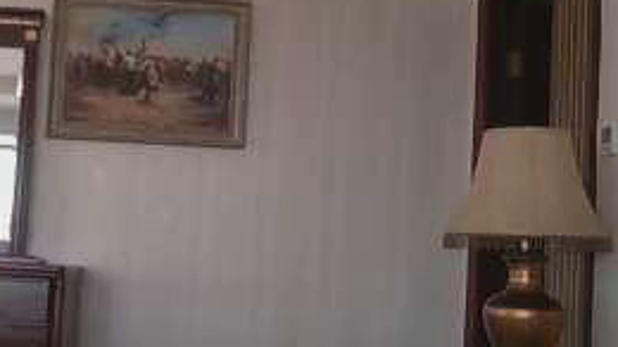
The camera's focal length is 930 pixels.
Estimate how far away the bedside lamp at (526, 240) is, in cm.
245.4
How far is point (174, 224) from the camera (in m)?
3.71
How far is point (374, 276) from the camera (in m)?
3.73
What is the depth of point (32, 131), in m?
3.69
